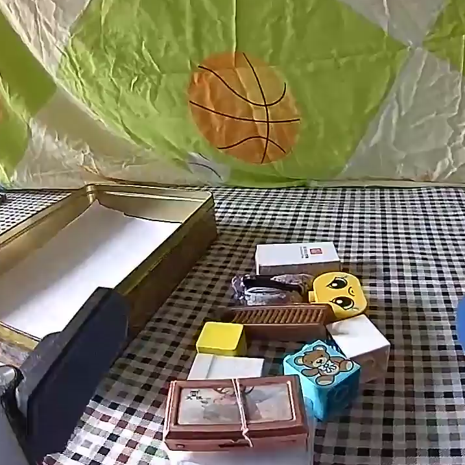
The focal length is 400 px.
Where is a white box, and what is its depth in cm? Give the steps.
Location: (298, 257)
Edge pixels: (255, 258), (338, 258)
Size in pixels = 338 - 255 = 83 px
True size ~ 7.6 cm
Depth = focal length * true size / size in pixels = 400 * 7.6 / 83 = 36.6 cm
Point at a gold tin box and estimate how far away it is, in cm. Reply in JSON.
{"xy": [161, 269], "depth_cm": 33.5}
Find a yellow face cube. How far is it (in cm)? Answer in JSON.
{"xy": [338, 290], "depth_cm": 30.2}
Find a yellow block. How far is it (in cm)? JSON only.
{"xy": [222, 340], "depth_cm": 25.8}
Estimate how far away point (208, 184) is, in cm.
61.0
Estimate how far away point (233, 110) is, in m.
0.540
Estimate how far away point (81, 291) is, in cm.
33.5
